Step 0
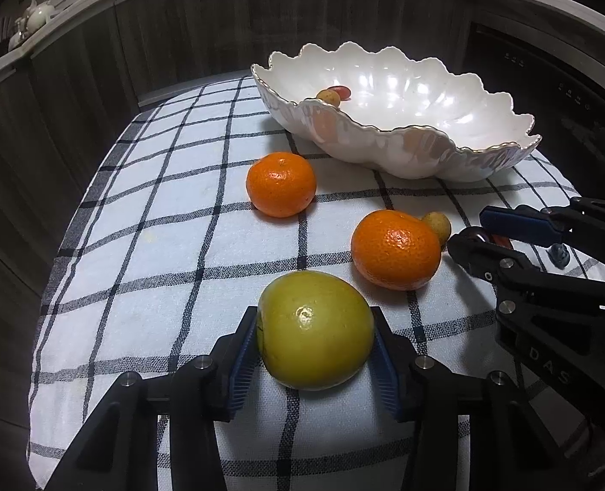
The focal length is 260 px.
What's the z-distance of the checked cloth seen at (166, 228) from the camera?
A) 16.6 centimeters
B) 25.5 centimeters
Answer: A)
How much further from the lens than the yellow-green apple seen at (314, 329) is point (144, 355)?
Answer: 2.8 centimeters.
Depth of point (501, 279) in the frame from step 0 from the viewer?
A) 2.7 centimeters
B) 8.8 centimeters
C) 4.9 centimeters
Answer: B)
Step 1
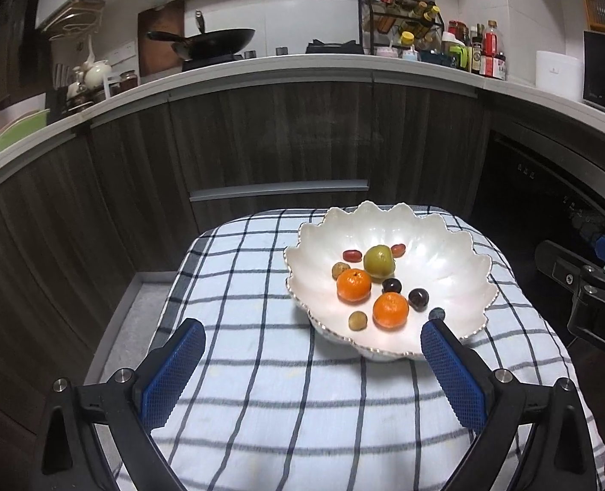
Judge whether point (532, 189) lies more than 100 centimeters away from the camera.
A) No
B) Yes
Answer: A)
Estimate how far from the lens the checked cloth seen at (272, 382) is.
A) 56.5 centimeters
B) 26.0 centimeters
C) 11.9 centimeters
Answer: B)
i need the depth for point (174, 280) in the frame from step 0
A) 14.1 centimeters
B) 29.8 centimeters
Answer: A)
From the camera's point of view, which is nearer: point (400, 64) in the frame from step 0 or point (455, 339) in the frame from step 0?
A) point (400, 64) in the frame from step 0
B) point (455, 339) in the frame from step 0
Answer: B)
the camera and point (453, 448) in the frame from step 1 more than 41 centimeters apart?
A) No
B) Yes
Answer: A)
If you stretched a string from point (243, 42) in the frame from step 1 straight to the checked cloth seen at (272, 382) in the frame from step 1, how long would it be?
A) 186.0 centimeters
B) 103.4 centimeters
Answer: B)
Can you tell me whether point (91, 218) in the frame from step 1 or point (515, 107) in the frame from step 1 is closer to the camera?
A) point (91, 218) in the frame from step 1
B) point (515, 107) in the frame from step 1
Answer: B)
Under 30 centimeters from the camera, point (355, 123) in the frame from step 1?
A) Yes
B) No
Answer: B)
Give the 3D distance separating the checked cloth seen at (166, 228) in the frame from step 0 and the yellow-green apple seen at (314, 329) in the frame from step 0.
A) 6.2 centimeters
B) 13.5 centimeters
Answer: B)
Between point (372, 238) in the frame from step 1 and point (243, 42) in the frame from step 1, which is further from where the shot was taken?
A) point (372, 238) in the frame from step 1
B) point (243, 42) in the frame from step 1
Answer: B)
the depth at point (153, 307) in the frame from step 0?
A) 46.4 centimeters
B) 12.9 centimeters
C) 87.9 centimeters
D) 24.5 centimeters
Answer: B)
